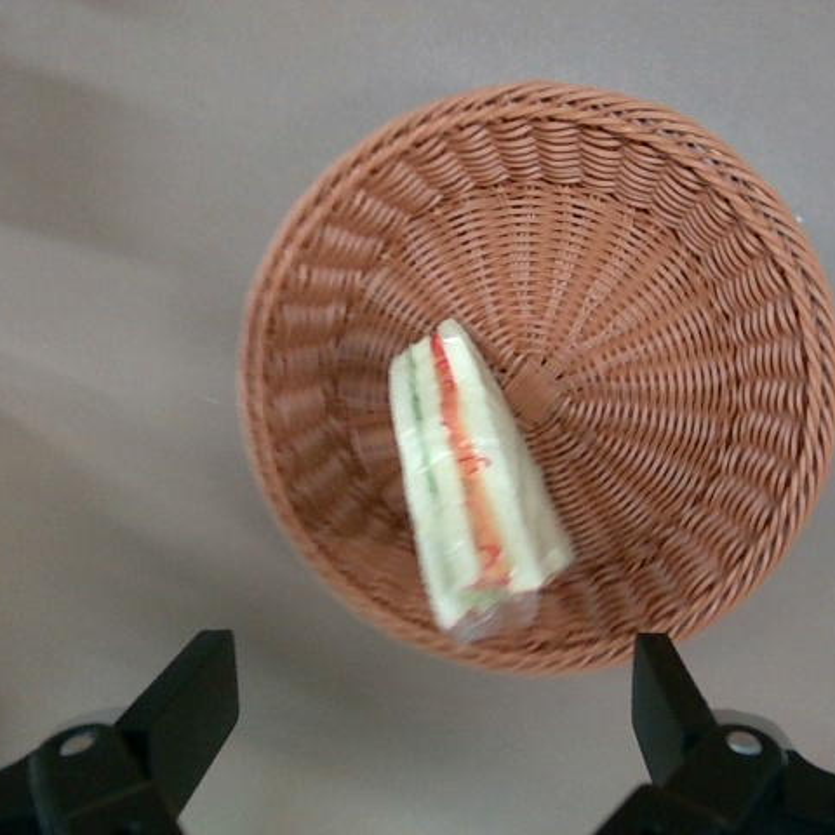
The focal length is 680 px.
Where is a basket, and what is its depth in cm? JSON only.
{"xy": [634, 282], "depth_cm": 35.0}
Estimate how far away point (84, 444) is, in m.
0.418
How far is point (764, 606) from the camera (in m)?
0.400
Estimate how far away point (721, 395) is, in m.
0.360
